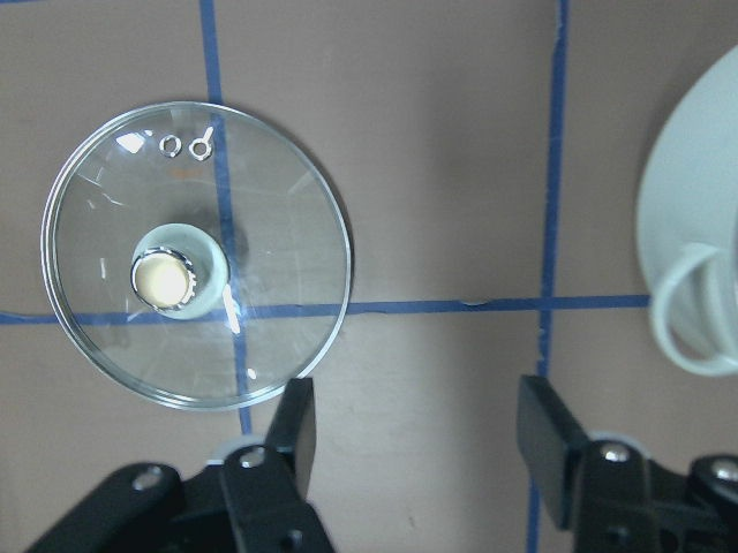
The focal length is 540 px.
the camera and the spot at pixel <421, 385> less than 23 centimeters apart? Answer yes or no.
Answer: no
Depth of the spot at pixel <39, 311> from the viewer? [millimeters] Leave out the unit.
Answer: 425
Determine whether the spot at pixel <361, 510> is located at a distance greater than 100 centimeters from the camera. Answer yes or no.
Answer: no
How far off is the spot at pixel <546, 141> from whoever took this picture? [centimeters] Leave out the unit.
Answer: 37.6
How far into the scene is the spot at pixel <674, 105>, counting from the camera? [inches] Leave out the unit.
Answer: 14.4
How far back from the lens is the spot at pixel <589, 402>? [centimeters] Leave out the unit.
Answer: 41.9
